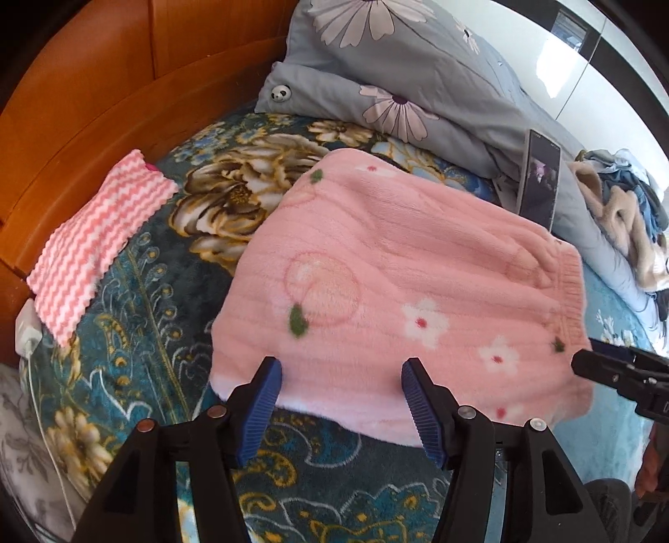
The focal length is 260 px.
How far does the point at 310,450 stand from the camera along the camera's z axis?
0.538 ft

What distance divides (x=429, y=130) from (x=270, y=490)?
17.95 inches

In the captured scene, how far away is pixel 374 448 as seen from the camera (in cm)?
17.1

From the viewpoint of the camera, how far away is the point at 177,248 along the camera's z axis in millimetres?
214

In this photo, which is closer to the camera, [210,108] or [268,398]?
[268,398]

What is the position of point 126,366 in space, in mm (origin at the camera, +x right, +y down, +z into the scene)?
(-180, 63, 156)

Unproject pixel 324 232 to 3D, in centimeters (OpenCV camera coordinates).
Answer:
(-0.9, -3.6, 15.2)

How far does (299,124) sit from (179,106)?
195 millimetres

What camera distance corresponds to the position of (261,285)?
0.136 metres

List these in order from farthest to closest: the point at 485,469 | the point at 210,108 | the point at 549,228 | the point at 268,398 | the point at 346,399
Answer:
the point at 210,108
the point at 549,228
the point at 346,399
the point at 268,398
the point at 485,469

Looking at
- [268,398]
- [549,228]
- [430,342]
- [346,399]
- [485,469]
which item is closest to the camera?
[485,469]

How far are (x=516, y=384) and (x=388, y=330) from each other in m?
0.092

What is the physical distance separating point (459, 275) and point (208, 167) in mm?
308

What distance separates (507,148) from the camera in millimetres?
271

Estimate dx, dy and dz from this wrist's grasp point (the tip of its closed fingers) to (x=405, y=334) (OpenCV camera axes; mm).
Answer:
(39, -10, 13)

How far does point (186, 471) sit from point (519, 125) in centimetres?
54.8

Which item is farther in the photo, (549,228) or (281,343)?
(549,228)

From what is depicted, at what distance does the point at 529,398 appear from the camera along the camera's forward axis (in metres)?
0.123

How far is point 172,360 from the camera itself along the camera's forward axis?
17.0 centimetres

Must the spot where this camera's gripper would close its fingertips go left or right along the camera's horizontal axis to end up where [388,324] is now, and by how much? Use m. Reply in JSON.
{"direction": "right", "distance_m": 0.028}

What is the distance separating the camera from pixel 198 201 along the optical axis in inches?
9.59

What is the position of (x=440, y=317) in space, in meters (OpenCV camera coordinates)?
(0.067, 0.016, 0.158)

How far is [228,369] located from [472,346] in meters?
0.147

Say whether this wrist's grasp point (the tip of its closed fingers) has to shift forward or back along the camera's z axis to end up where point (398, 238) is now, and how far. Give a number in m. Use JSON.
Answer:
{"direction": "forward", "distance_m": 0.042}

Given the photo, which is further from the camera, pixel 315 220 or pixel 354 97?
pixel 354 97

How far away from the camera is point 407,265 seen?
0.547ft

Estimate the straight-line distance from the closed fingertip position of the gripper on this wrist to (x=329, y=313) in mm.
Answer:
24
